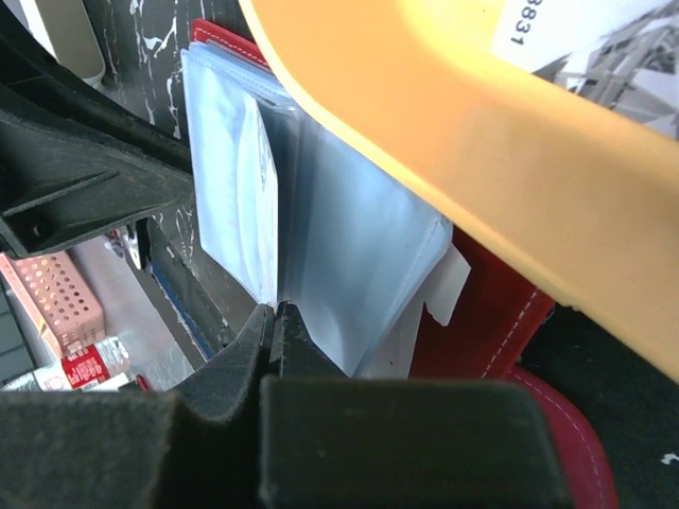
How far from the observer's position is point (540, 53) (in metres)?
0.08

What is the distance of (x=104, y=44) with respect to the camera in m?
0.27

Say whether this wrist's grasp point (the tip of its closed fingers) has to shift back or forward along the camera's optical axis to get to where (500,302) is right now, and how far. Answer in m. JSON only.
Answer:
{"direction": "back", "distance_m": 0.033}

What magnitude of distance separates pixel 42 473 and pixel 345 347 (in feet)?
0.43

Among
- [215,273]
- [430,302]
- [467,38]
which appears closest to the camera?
[467,38]

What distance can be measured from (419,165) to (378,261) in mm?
67

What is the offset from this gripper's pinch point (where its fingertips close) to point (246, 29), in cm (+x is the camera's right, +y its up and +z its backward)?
(-1.1, 9.6, -0.7)

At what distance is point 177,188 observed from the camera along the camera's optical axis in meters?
0.20

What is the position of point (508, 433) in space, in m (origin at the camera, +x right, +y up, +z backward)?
(0.012, -0.012, -0.032)

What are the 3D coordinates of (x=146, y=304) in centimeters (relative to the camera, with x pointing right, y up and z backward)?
(-19.0, -5.0, -43.8)

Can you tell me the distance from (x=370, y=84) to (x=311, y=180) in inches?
2.56

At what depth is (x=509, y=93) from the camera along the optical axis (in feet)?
0.28

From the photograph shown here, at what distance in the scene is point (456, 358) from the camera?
131mm

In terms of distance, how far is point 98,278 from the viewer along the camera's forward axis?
61.9 cm

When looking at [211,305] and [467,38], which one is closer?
[467,38]

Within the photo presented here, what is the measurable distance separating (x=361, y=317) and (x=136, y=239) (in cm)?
27.3

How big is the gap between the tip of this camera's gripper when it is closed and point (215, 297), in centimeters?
13.6

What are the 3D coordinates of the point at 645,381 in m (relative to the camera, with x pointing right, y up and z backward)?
(0.061, -0.025, -0.097)

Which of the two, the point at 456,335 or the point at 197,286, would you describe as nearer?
the point at 456,335

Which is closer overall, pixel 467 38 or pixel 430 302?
pixel 467 38

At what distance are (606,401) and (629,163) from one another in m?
0.06

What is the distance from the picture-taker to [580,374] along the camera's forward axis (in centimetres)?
10.7

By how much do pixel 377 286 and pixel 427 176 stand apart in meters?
0.07

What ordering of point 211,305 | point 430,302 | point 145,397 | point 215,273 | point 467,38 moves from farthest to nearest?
point 211,305, point 215,273, point 430,302, point 467,38, point 145,397

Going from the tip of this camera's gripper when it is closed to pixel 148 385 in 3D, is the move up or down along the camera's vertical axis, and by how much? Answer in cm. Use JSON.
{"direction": "down", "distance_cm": 16.9}

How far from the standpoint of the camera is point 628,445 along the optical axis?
4.11 inches

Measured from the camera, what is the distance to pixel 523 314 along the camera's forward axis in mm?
110
